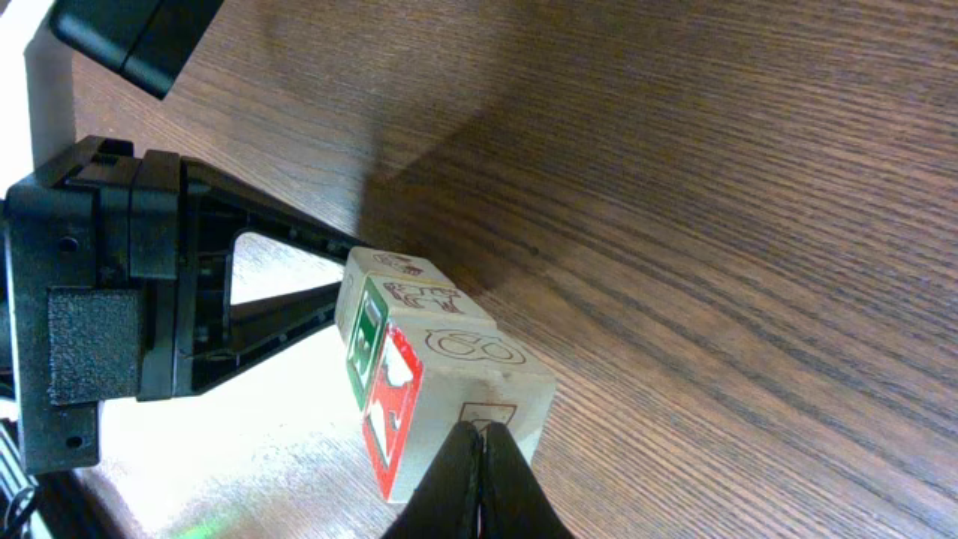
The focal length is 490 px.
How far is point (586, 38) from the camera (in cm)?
14.8
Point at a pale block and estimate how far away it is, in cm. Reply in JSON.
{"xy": [457, 373], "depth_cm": 9.4}
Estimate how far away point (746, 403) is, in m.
0.130
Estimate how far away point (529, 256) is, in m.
0.162
